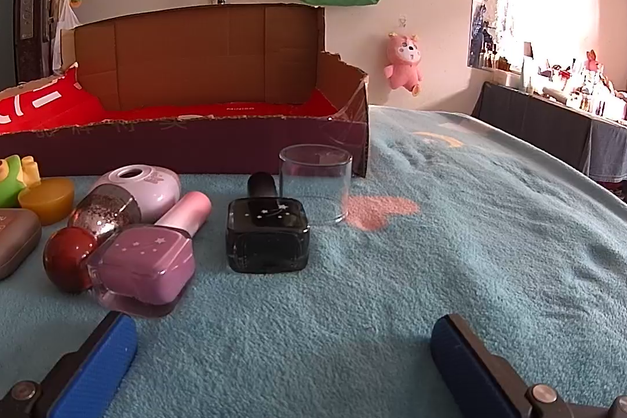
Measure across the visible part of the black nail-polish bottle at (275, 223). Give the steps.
True span ≈ 3.2 cm
Edge pixels: (227, 223), (307, 223)
Apparent span = 307 - 227 = 80 px
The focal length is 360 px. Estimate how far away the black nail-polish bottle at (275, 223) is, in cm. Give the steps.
Distance = focal length * true span / apparent span = 360 * 3.2 / 80 = 14.4 cm
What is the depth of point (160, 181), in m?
0.17
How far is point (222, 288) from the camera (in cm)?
13.3
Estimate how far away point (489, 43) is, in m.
1.25
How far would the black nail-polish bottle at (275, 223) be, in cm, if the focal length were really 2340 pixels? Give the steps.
Distance = focal length * true span / apparent span = 2340 * 3.2 / 80 = 93.6 cm
